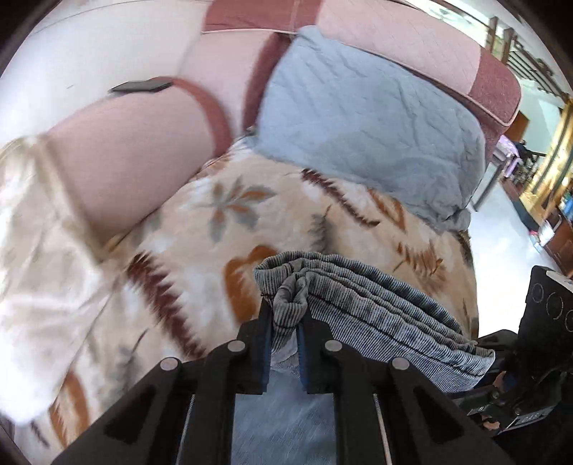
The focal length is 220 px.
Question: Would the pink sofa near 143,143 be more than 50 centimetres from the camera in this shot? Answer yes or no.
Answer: No.

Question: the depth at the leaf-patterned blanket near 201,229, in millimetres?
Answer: 347 millimetres.

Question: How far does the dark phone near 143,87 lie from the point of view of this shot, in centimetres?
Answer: 31.8 centimetres.

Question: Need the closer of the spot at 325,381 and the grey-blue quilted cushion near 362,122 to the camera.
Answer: The spot at 325,381.

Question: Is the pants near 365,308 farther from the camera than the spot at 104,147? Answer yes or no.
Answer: No.

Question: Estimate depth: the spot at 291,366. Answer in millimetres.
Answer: 127 millimetres.

